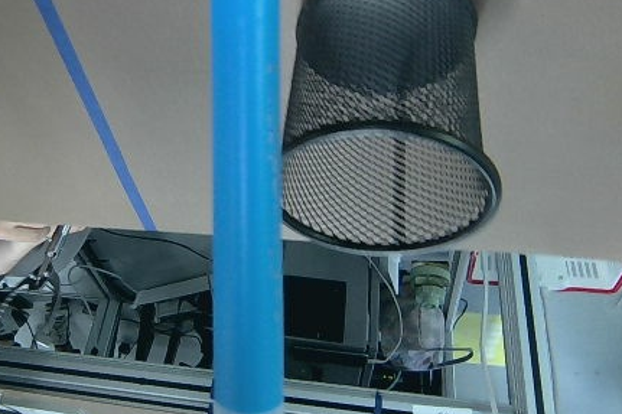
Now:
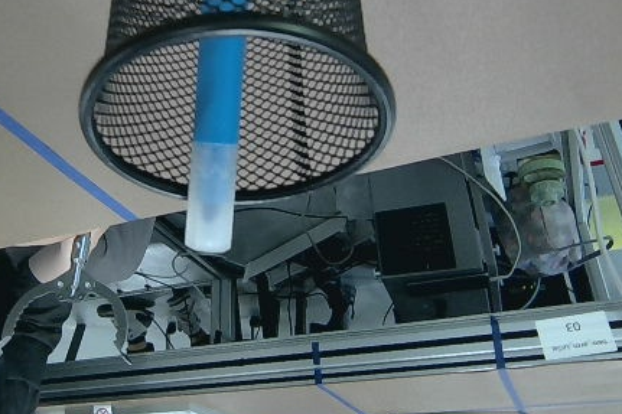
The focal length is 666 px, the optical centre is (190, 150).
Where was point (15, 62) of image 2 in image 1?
[142, 76]
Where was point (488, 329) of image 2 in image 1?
[372, 402]
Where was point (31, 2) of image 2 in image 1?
[188, 37]
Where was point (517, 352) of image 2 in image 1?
out of view
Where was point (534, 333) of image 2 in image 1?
out of view
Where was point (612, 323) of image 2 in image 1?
out of view
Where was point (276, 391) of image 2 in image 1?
out of view
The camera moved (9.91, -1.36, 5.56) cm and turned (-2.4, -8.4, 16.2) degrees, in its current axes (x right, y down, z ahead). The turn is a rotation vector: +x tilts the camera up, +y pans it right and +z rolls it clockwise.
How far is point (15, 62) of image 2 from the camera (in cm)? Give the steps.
In image 1: (142, 76)
Lens distortion: small
With the camera's turn undone = (142, 76) rotated by (2.4, 8.4, -16.2) degrees = (216, 51)
Parallax in x = 216 - 15 = 201 px
Pixels from centre = 216 - 190 = 26 px
Depth = (focal length * move right - pixels from centre * move ahead) / parallax = (666 * 9.91 - 26 * 5.56) / 201 = (6600.06 - 144.56) / 201 = 6455.5 / 201 = 32.1 cm
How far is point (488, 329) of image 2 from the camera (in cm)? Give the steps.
In image 1: (372, 402)
Lens distortion: small
With the camera's turn undone = (372, 402) rotated by (2.4, 8.4, -16.2) degrees = (541, 308)
Parallax in x = 541 - 488 = 53 px
Pixels from centre = 541 - 190 = 351 px
Depth = (focal length * move right - pixels from centre * move ahead) / parallax = (666 * 9.91 - 351 * 5.56) / 53 = (6600.06 - 1951.56) / 53 = 4648.5 / 53 = 87.7 cm
